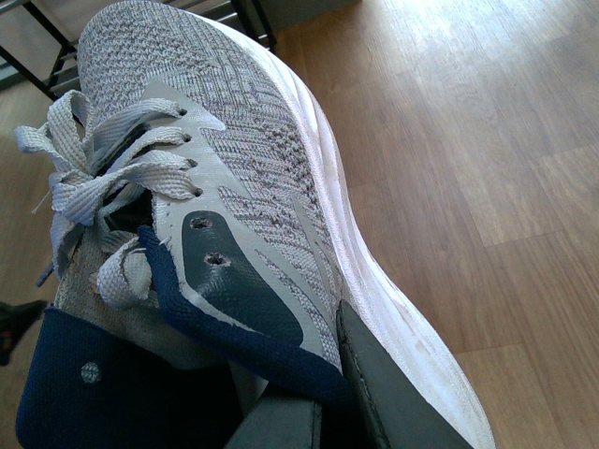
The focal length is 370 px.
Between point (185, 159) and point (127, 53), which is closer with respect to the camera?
point (185, 159)

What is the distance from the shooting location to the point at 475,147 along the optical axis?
2.174ft

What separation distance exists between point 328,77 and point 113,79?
2.668 ft

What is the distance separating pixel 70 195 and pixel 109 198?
0.033 ft

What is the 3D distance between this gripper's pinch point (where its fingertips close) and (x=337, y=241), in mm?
32

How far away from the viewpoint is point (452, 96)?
73.2 centimetres

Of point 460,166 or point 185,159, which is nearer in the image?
point 185,159

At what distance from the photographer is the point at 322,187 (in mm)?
128

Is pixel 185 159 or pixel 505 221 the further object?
pixel 505 221

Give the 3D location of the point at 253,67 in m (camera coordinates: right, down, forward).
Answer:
(-0.018, -0.062, 0.142)

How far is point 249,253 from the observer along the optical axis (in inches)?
3.16

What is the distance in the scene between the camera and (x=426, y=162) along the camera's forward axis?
678 millimetres

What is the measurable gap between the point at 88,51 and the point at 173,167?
0.099 m

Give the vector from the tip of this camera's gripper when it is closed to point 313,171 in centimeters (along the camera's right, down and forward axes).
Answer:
(-0.3, -4.2, 2.7)

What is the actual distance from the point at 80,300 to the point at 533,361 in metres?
0.562

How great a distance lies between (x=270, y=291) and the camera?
0.247ft

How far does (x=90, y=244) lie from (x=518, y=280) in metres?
0.585

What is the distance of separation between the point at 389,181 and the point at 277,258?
24.94 inches

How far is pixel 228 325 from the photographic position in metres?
0.066

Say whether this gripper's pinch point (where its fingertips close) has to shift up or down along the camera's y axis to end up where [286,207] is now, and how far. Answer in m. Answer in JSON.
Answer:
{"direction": "up", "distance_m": 0.028}

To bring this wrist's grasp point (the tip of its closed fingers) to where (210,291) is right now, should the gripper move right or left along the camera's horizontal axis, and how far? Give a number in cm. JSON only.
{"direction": "left", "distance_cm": 2.4}

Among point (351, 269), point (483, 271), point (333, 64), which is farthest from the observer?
point (333, 64)

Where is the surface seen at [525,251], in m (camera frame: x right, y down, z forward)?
(0.340, 0.033, 0.557)

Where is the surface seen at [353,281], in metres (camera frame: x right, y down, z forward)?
(0.017, 0.017, 0.121)

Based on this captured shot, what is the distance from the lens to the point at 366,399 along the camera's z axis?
0.215 feet

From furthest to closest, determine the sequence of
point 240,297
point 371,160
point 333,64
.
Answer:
point 333,64, point 371,160, point 240,297

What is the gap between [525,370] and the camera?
0.491m
